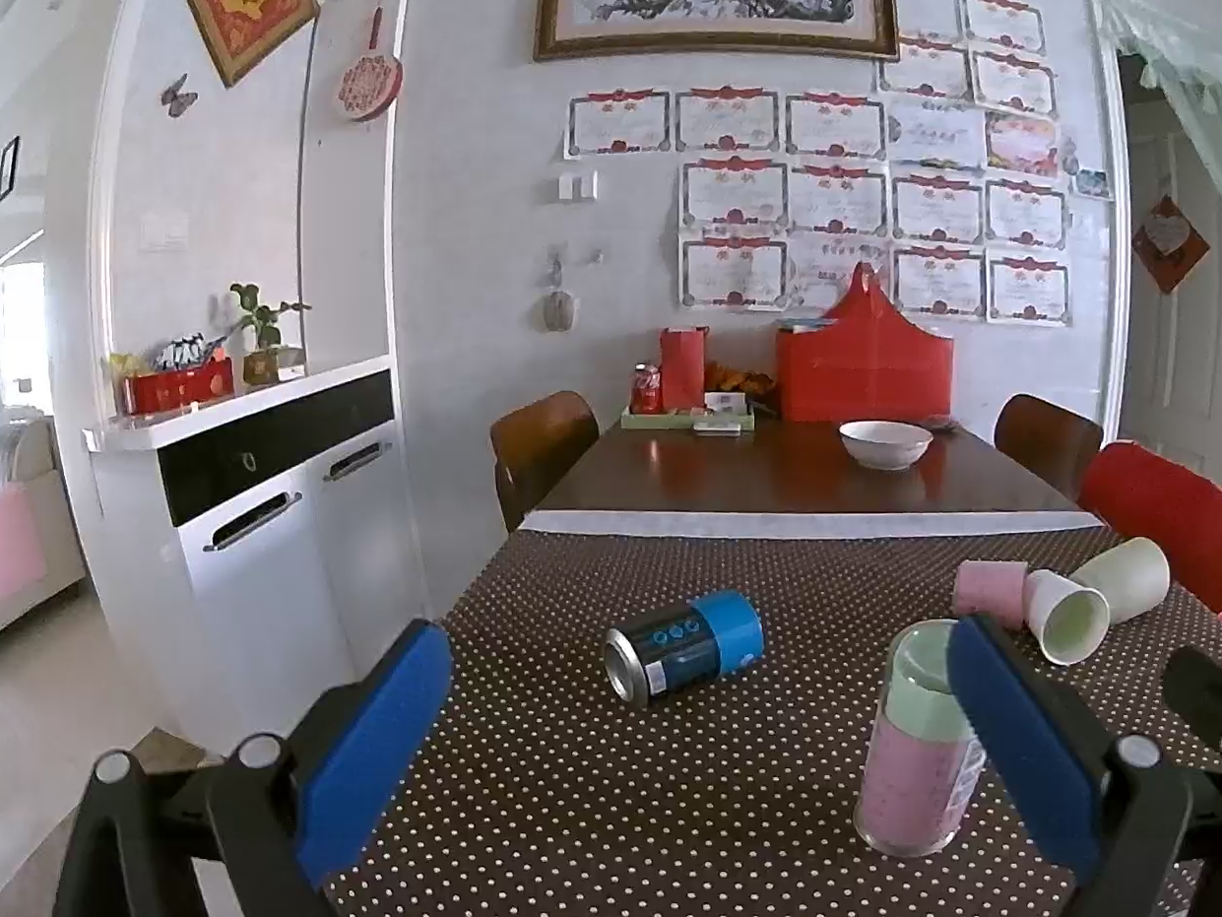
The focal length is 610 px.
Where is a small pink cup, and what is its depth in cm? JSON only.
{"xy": [983, 584], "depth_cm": 52.1}
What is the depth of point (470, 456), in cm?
170.4
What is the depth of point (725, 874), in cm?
28.9
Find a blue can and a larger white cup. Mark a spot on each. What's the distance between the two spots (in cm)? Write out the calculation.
Blue can: at (703, 637), depth ≈ 44.6 cm
Larger white cup: at (1130, 575), depth ≈ 48.0 cm
Gap across the image ≈ 42.8 cm
Depth gap = 48.0 - 44.6 = 3.4 cm
Straight-line distance = sqrt(gap across the image^2 + depth gap^2) = sqrt(42.8^2 + 3.4^2) = 42.9 cm
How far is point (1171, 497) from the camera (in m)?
0.74
